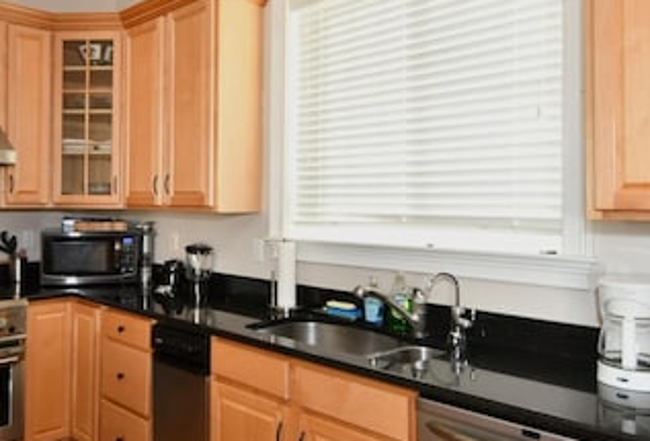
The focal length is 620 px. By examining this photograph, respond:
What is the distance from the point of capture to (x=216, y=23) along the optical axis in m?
3.00

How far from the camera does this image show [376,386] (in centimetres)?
200

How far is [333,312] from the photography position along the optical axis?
9.13 ft

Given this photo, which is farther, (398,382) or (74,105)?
(74,105)

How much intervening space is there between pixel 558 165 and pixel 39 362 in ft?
8.93

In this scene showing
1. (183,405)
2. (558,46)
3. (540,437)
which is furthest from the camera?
(183,405)

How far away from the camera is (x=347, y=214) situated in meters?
2.93

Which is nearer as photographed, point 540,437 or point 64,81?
point 540,437

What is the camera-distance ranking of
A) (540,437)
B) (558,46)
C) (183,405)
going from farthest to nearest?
1. (183,405)
2. (558,46)
3. (540,437)

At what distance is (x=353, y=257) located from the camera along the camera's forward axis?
9.28 feet

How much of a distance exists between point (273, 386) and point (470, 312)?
76cm

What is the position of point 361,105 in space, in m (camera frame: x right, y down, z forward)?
(0.16, -0.53, 2.86)

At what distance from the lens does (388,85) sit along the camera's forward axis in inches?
109

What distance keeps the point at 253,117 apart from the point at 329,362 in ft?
5.04

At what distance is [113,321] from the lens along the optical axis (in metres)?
3.10

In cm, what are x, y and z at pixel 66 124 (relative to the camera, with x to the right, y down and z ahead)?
(-158, -59, 361)

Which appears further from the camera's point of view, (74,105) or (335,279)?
(74,105)

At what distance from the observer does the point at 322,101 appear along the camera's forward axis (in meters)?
3.02

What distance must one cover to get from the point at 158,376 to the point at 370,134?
1460 millimetres

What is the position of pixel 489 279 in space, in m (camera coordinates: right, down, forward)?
(0.59, 0.21, 2.41)

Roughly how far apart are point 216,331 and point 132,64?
1.81 m

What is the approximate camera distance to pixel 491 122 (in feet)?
8.03

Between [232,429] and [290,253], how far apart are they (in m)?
0.83
